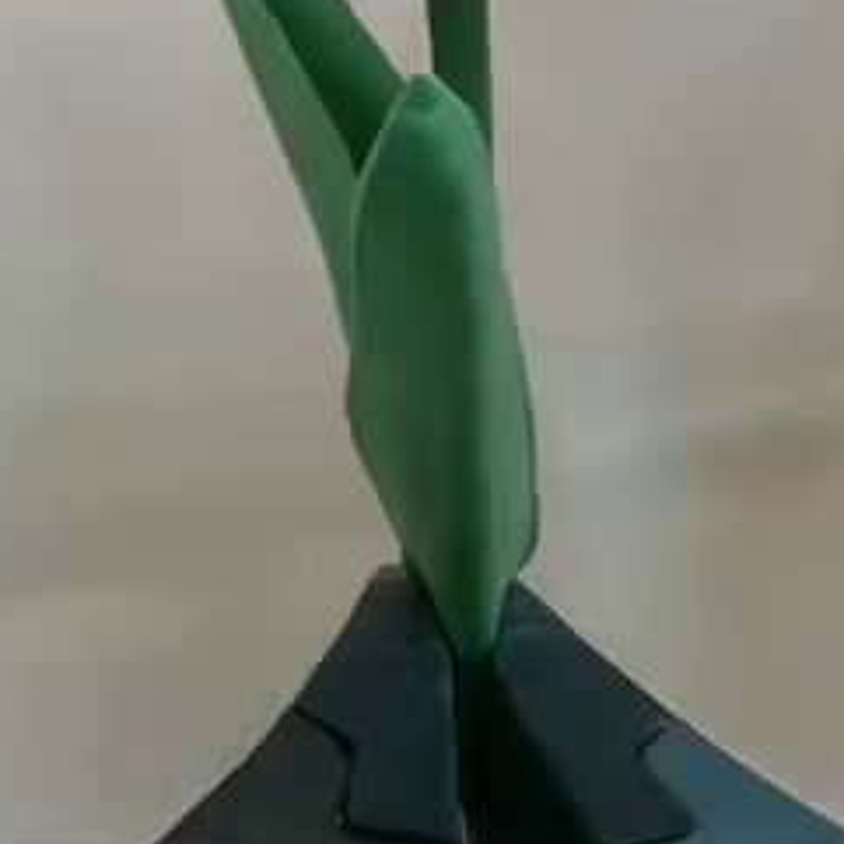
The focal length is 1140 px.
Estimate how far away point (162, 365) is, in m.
0.14
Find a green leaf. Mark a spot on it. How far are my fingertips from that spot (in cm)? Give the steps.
Where the fingertips would meet: at (463, 631), depth ≈ 11.0 cm
Green leaf: at (439, 376), depth ≈ 9.3 cm
Forward = object depth - fingertip depth = 9.3 - 11.0 = -1.7 cm
Right of the fingertips ≈ -0.3 cm
Down from the fingertips ≈ -2.4 cm
Straight-line distance = √(forward² + right² + down²) = √((-1.7)² + (-0.3)² + (-2.4)²) = 3.0 cm
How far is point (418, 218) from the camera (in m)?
0.09
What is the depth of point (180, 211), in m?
0.14
